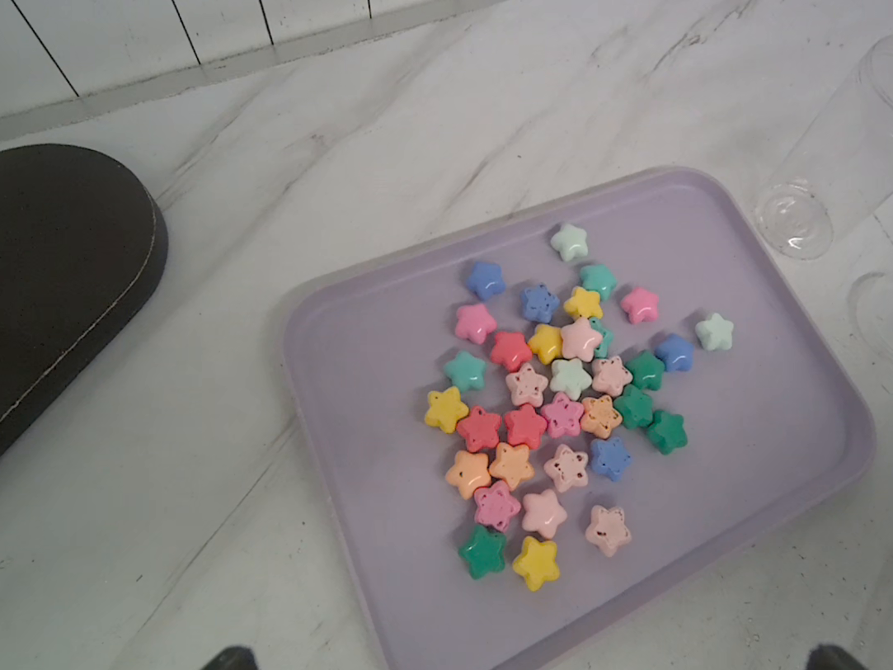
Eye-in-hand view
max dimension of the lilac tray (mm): 308
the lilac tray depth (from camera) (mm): 338
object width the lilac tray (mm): 216
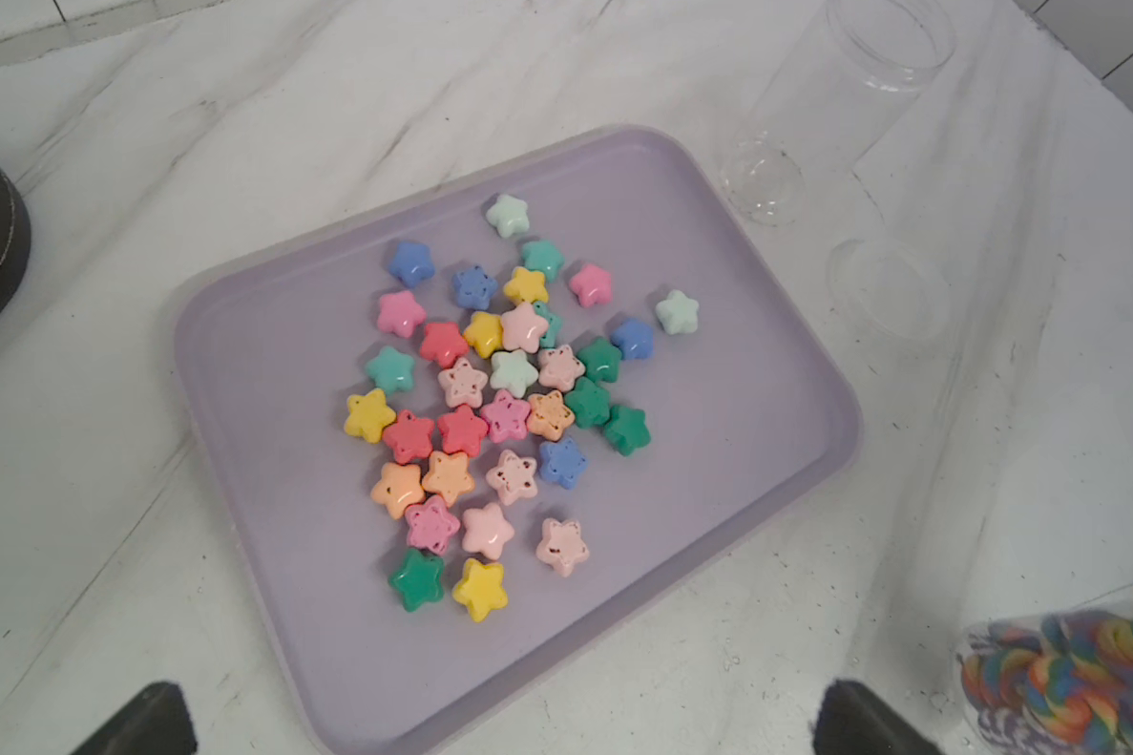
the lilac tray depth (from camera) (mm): 343
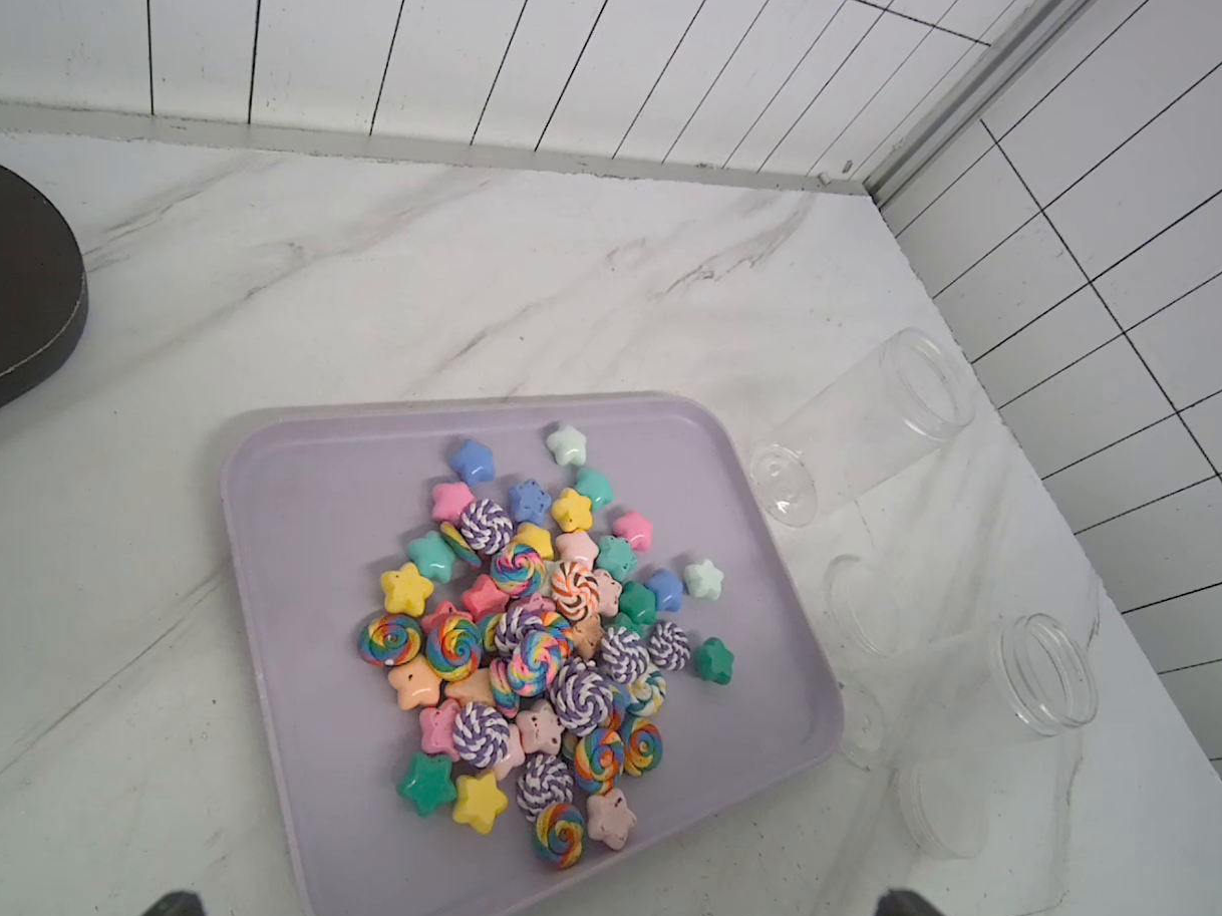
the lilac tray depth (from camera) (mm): 313
